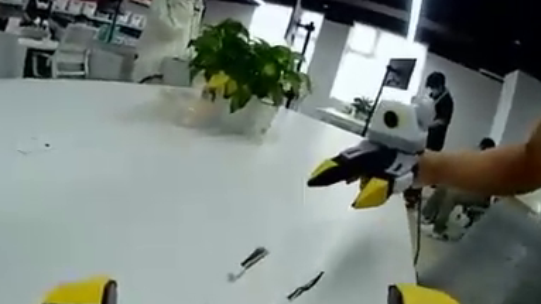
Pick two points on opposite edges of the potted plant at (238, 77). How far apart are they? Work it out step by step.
True size ≈ 27.7 cm
Edges: (207, 98), (286, 47)
Apparent size = sqrt((286 - 207)^2 + (98 - 47)^2) = 94 px
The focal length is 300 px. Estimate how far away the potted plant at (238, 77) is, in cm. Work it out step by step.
Depth = focal length * true size / apparent size = 300 * 27.7 / 94 = 88.4 cm
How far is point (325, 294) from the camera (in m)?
0.29
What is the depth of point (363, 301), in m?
0.29
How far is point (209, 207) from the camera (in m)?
0.41
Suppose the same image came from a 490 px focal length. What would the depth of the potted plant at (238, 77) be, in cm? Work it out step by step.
Depth = focal length * true size / apparent size = 490 * 27.7 / 94 = 144.4 cm
